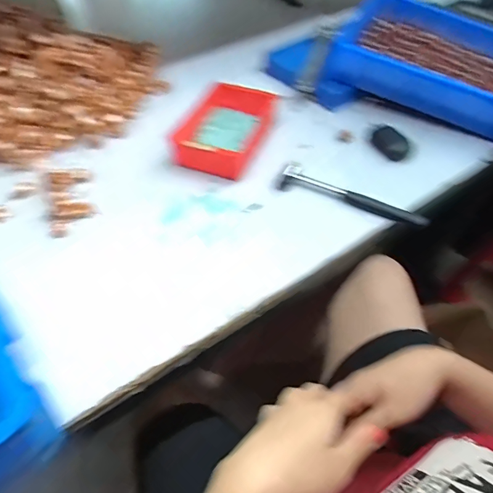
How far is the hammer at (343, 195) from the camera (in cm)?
61.4
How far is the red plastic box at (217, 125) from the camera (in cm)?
69.3
